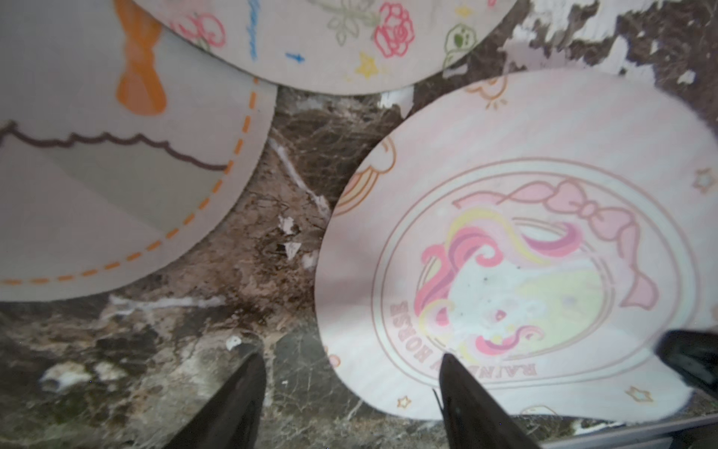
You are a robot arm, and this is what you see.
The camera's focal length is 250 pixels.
Operator: Let me know the depth of the point at (274,408). No need to be exact.
Robot: The point at (274,408) sits about 128 mm away.
Operator: How far is the point at (511,391) from me, looking through this camera? No need to be exact.
Robot: Somewhere near 148 mm.
Operator: Tell me whether the point at (312,66) is closer to the camera than the point at (465,364). Yes or no?
Robot: yes
